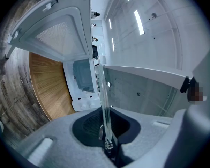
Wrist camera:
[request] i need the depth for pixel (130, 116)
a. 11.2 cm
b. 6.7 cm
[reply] b
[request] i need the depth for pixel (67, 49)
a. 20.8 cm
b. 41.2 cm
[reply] a
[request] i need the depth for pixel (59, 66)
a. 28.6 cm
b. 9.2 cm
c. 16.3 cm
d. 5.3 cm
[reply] a
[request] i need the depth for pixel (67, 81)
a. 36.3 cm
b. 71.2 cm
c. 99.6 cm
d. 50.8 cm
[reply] a
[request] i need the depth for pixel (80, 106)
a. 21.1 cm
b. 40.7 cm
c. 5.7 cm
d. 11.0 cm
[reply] b
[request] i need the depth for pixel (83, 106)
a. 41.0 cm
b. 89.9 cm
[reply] a
